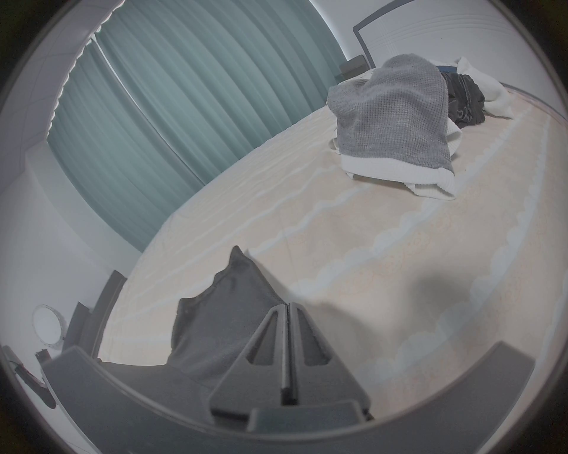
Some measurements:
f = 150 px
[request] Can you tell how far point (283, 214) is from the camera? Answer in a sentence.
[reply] Along the camera's viewing axis, point (283, 214) is 21.6 cm out.
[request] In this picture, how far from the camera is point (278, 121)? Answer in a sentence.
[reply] The range from the camera to point (278, 121) is 112.0 cm.
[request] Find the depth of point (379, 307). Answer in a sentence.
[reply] From the viewpoint of this photo, point (379, 307) is 8.4 cm away.
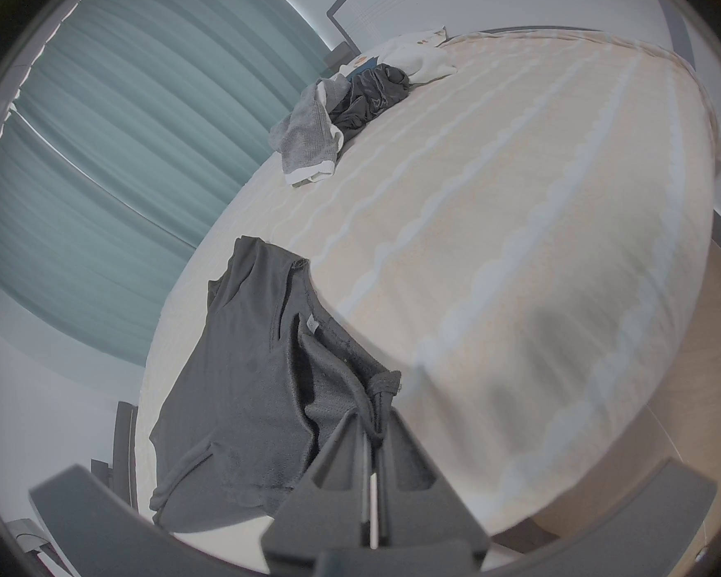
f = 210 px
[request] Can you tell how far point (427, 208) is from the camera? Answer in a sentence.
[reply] Along the camera's viewing axis, point (427, 208) is 16.4 cm out.
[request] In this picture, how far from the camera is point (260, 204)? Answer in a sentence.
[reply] The range from the camera to point (260, 204) is 50.3 cm.
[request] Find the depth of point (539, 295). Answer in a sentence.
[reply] From the viewpoint of this photo, point (539, 295) is 8.7 cm away.
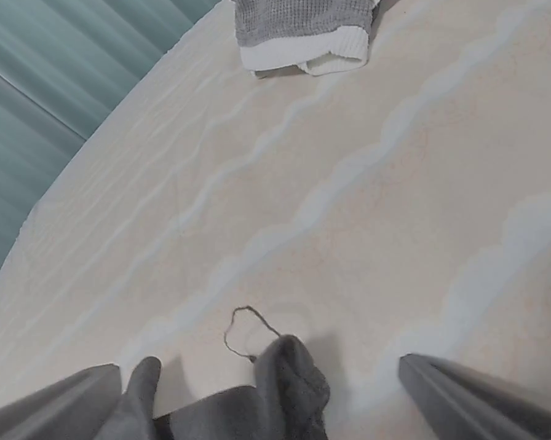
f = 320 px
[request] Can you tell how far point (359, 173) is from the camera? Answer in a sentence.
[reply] Along the camera's viewing axis, point (359, 173) is 13.9 cm out.
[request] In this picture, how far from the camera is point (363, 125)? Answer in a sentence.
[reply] The range from the camera to point (363, 125) is 15.5 cm.
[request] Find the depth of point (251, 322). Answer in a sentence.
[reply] From the viewpoint of this photo, point (251, 322) is 13.2 cm away.
